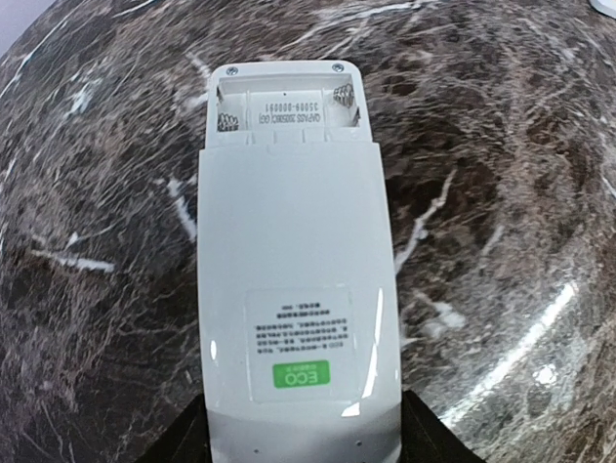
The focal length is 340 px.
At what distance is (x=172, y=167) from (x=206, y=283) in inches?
4.32

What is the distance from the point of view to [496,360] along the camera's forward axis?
0.128m

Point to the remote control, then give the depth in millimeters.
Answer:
(292, 290), 87 millimeters

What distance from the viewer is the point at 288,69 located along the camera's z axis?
0.104 meters

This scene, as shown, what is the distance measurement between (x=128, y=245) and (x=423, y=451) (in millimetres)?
167

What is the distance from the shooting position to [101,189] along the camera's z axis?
0.581ft

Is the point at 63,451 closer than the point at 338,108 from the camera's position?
No

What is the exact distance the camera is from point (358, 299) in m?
0.087

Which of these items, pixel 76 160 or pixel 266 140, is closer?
pixel 266 140

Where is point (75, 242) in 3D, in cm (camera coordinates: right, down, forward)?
(-14.3, 0.7, 17.2)

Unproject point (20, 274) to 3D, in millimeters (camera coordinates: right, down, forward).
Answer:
(-203, 31, 175)

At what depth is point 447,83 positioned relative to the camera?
0.161 meters

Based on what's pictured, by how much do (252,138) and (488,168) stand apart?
0.388ft

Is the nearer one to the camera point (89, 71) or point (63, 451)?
point (63, 451)

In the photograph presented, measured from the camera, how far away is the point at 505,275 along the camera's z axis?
0.446 feet

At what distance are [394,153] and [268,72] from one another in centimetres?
7.8

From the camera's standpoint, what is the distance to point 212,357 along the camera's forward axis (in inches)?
3.23

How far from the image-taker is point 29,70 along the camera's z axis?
23.1 centimetres
